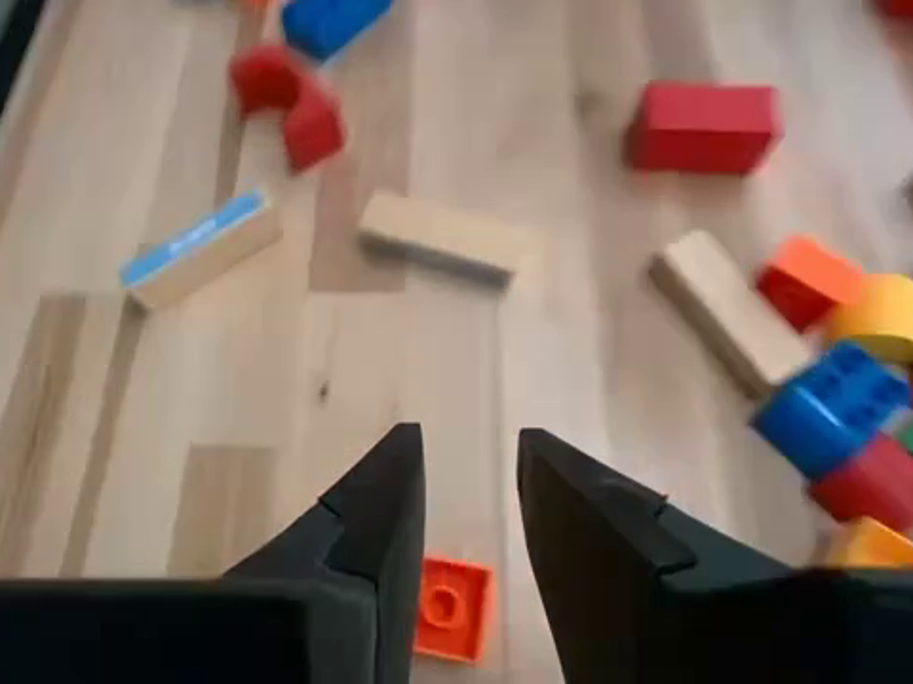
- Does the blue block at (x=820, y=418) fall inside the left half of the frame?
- No
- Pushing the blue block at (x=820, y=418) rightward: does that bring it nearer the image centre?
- No
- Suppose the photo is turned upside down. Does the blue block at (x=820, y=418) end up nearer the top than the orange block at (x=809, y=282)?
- Yes
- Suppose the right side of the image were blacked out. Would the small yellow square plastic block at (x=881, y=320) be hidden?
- Yes
